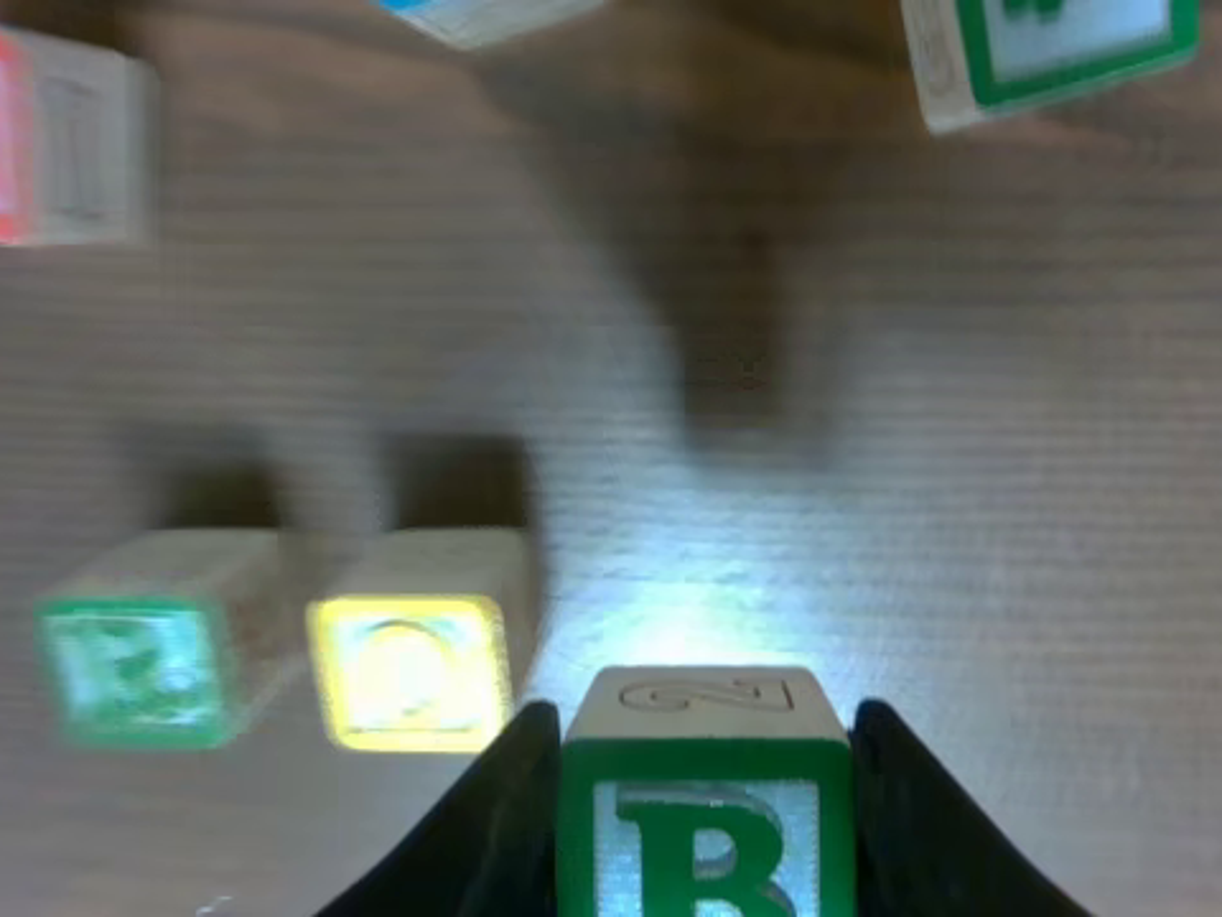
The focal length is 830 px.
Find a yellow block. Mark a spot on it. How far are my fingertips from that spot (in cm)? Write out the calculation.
Where the fingertips would meet: pixel (682, 753), depth ≈ 9.5 cm
Yellow block: pixel (411, 653), depth ≈ 13.9 cm
Forward = object depth − fingertip depth = 13.9 − 9.5 = 4.4 cm
Right of the fingertips ≈ -4.6 cm
Down from the fingertips ≈ -0.1 cm
Straight-line distance = √(forward² + right² + down²) = √(4.4² + (-4.6)² + (-0.1)²) = 6.4 cm
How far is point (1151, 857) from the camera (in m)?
0.180
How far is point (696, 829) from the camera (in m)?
0.074
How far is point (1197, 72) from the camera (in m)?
0.134
